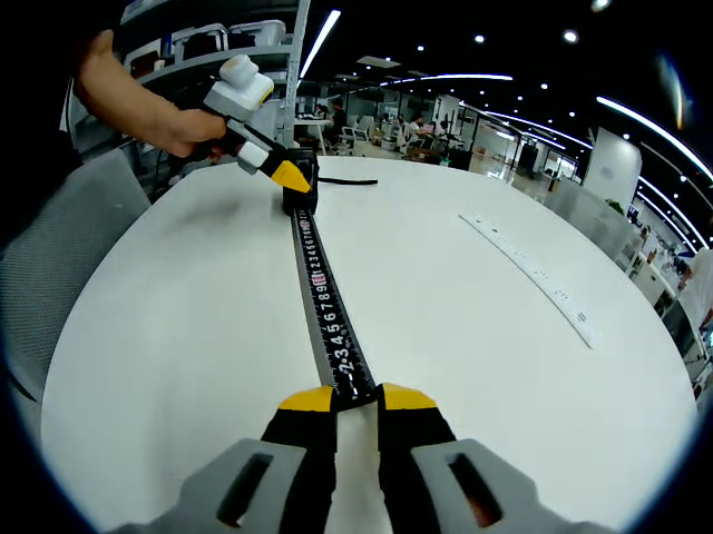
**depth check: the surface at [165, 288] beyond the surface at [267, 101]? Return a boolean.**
False

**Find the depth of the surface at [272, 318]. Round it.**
7 inches

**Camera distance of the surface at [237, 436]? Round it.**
4 inches

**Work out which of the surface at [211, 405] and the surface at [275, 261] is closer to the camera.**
The surface at [211, 405]

